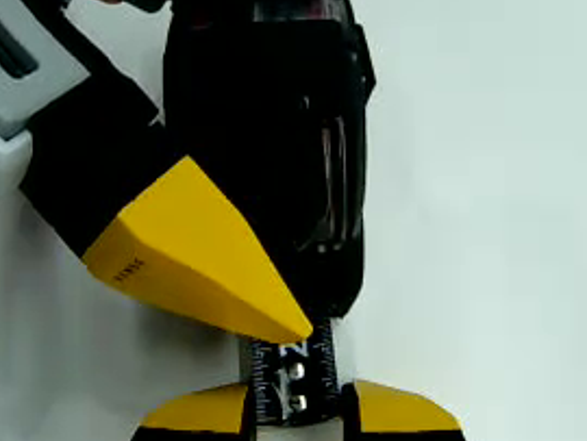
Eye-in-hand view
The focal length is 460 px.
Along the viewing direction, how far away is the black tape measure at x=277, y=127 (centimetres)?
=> ~10.4 cm
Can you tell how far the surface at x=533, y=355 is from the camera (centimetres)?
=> ~13.6 cm
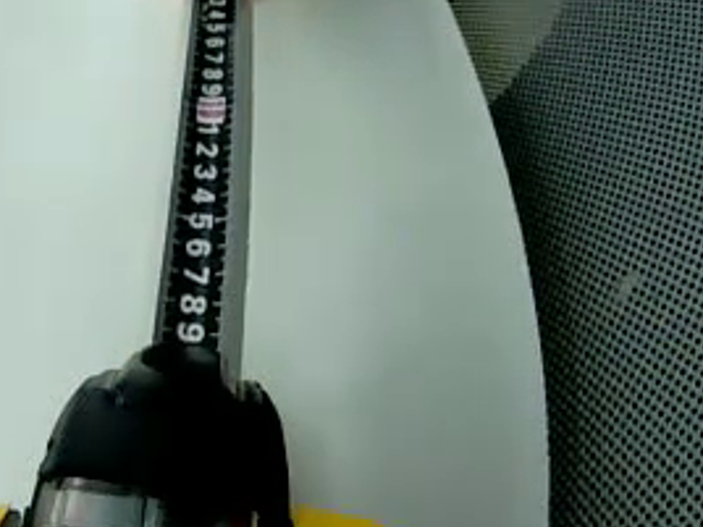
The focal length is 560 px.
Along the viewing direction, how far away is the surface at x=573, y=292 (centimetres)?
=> ~23.8 cm
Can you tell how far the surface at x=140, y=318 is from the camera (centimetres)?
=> ~17.6 cm
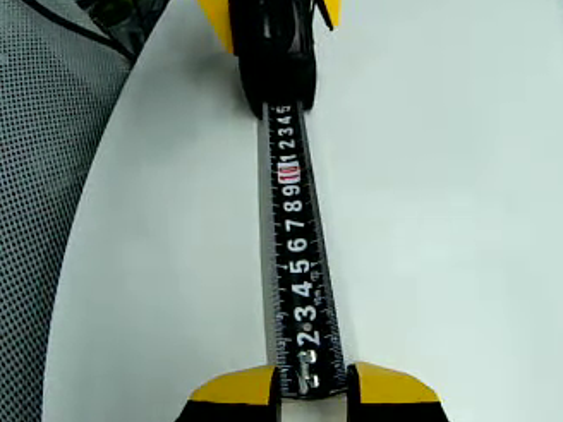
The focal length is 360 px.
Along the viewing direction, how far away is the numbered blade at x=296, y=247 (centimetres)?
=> ~15.3 cm
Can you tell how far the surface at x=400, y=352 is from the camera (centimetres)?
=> ~13.4 cm
